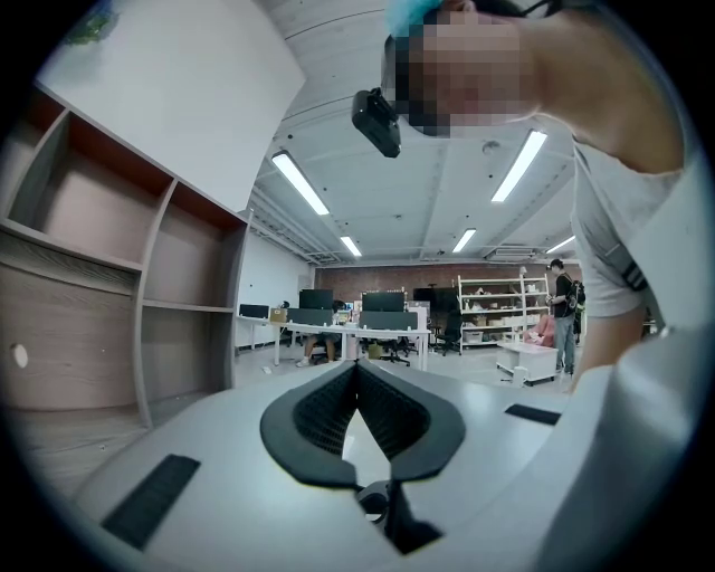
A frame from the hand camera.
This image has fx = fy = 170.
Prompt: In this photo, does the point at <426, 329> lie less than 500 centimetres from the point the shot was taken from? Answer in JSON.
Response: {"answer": true}

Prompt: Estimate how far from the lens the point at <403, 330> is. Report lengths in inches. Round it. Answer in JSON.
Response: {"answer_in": 88}

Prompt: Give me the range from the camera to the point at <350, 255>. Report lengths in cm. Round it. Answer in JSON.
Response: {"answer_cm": 505}

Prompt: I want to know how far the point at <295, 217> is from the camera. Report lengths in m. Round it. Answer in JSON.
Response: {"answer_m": 3.25}

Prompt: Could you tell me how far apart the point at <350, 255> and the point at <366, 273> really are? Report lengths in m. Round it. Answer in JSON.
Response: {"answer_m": 0.76}

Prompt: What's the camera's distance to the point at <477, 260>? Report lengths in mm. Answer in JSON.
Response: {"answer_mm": 4532}

